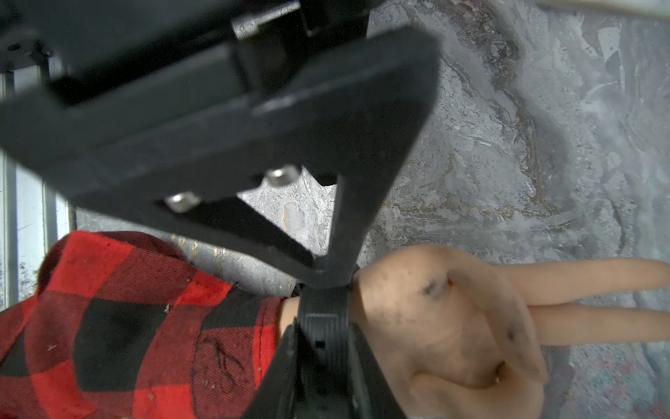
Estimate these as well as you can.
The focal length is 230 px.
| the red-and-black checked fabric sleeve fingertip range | 125 millimeters. |
